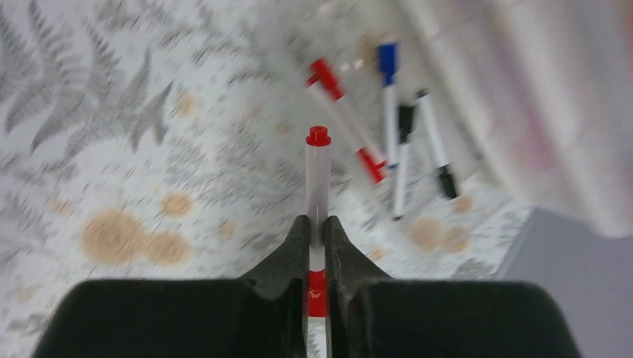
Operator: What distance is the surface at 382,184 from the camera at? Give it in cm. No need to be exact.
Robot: 31cm.
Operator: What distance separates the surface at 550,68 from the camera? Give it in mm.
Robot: 177mm.
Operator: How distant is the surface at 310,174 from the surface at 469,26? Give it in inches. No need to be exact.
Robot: 7in.
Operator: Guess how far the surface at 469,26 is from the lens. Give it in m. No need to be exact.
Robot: 0.22m.
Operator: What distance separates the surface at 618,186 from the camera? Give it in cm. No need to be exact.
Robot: 19cm.
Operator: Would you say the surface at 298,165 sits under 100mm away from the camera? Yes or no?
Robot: No.
